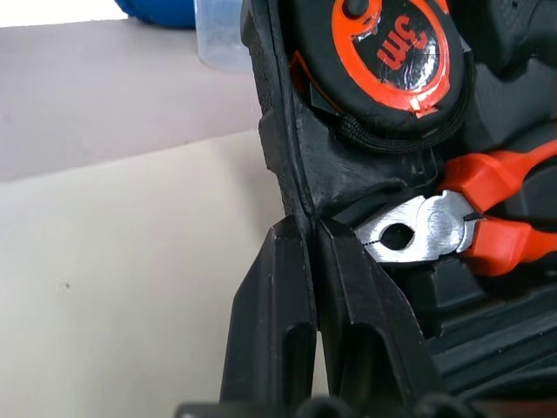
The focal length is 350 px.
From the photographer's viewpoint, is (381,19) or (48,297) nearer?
(381,19)

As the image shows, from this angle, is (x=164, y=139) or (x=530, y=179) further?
(x=164, y=139)

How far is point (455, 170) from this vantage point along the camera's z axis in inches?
4.91

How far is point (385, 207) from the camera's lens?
11.3 cm

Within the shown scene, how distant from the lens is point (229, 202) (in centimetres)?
21.6

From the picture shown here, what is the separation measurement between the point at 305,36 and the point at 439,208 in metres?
0.07

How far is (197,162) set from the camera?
254mm

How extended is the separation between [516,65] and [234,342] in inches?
5.74

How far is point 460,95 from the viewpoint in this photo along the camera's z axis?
121mm

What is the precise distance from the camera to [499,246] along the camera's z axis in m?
0.12

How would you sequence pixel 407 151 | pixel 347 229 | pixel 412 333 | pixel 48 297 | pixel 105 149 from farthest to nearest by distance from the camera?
pixel 105 149 > pixel 48 297 > pixel 407 151 > pixel 347 229 > pixel 412 333

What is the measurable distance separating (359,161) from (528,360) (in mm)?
86

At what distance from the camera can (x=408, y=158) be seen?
119 millimetres

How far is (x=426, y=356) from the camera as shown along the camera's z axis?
59mm

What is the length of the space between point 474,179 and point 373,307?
7.9 cm

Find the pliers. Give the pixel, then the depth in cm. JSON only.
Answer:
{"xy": [453, 230], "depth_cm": 11.6}

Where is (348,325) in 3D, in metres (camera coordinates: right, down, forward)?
(0.013, 0.021, 0.061)

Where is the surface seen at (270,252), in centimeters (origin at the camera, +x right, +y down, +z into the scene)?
(-0.2, 1.0, 7.9)
